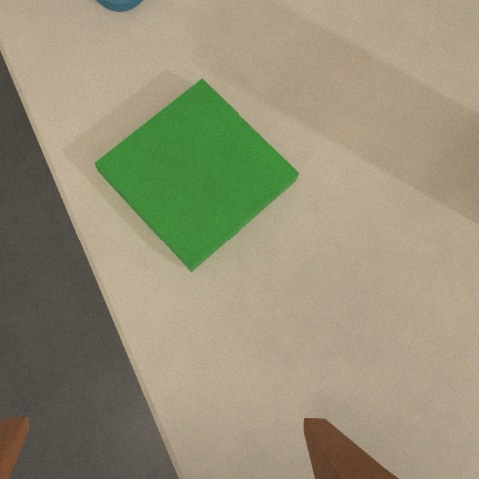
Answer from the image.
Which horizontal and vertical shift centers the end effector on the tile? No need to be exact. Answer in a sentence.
Before approaching the tile, the arm must first move 8 mm right and 64 mm up.
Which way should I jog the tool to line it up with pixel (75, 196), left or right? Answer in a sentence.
To line up with pixel (75, 196), the gripper must shift left.
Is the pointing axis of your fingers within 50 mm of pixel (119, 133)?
no
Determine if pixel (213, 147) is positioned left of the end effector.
no
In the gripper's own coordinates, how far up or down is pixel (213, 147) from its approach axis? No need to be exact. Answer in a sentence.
In the end effector frame, the vertical misalignment between the approach axis and pixel (213, 147) is 74 mm up.
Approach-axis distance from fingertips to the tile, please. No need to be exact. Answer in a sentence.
The remaining forward travel before the fingers are even with the tile is 73 mm.
